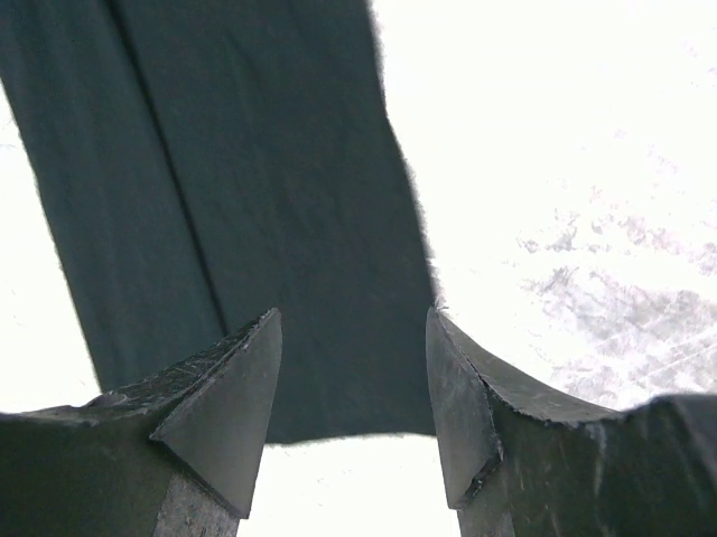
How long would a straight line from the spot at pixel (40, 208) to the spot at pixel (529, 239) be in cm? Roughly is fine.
About 39 centimetres apart.
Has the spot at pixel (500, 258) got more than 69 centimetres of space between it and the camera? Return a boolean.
false
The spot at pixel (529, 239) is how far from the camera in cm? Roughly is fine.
Around 27 centimetres.
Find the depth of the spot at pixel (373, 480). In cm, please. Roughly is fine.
About 33 centimetres.
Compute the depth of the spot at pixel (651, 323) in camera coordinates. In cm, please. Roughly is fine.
I'd estimate 26 centimetres.
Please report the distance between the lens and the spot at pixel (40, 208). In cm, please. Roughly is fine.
Approximately 36 centimetres.
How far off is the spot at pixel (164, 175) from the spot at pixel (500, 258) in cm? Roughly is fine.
Estimated: 25 centimetres.
